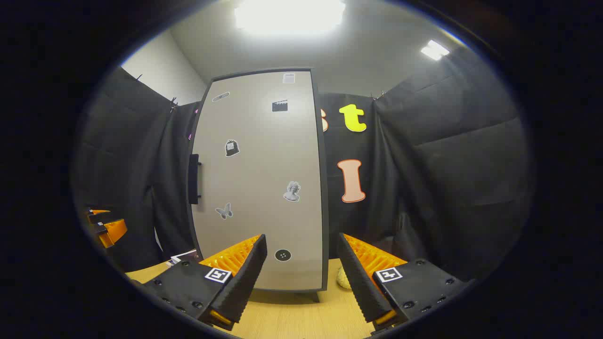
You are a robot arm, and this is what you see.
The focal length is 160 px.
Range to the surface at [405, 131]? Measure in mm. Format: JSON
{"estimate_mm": 653}

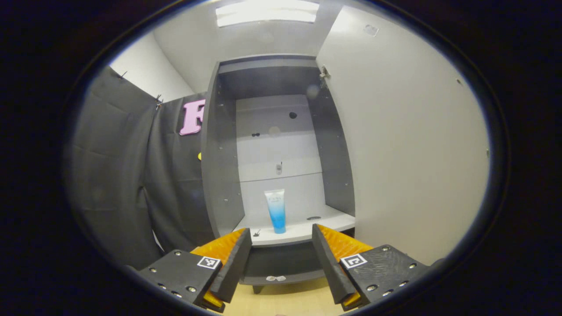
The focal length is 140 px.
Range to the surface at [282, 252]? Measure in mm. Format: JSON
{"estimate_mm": 526}

